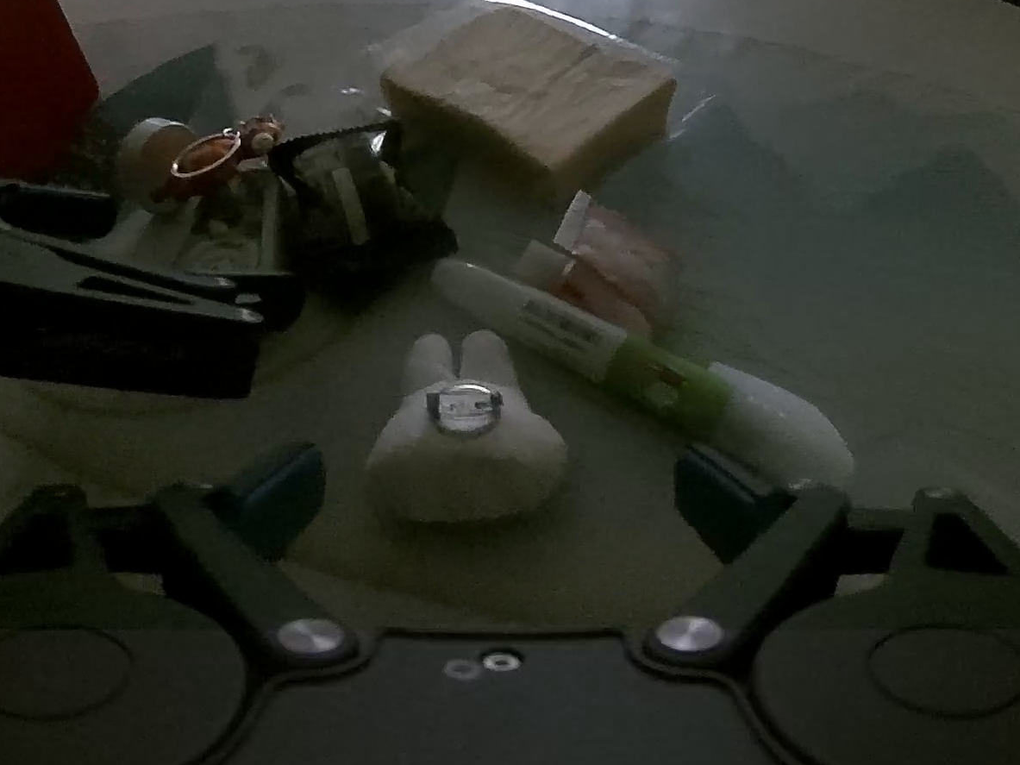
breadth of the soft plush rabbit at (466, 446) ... 4.5 centimeters
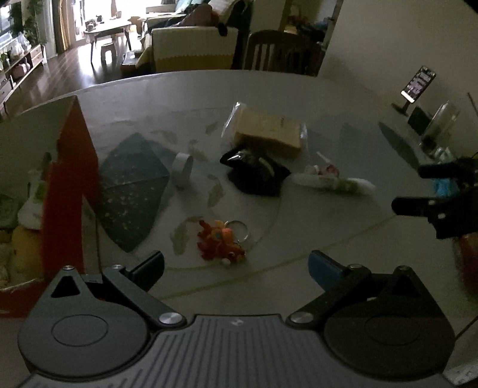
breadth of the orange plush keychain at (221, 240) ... 4.3 centimeters
